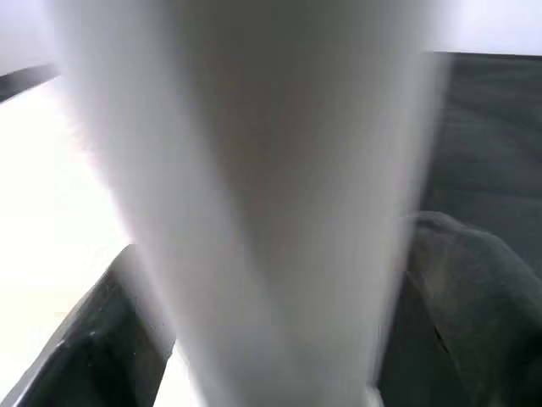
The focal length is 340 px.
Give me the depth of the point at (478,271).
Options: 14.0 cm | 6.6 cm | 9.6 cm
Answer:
6.6 cm
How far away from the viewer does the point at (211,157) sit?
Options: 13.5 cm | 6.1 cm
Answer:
6.1 cm
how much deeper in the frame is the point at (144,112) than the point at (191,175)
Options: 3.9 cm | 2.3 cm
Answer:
2.3 cm
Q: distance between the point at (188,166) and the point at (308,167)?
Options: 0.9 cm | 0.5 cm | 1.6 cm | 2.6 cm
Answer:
2.6 cm
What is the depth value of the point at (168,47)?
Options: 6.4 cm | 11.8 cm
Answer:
6.4 cm
